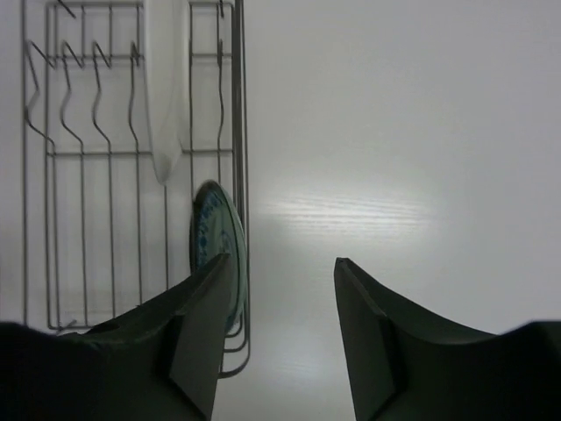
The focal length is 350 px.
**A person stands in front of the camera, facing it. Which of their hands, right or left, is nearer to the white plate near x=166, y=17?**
Right.

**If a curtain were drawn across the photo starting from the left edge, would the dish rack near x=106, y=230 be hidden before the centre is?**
Yes.

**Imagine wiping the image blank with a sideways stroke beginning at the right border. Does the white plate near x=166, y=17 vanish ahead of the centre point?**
No.

